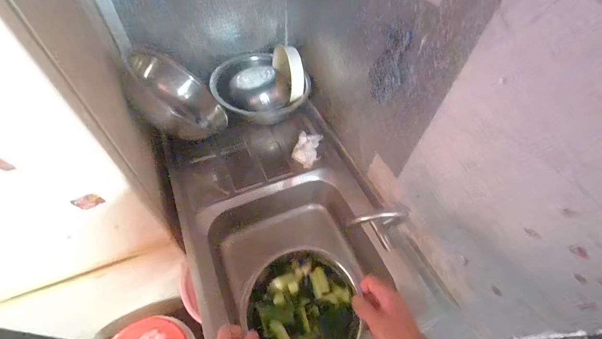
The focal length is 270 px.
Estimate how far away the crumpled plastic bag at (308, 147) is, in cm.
83.0
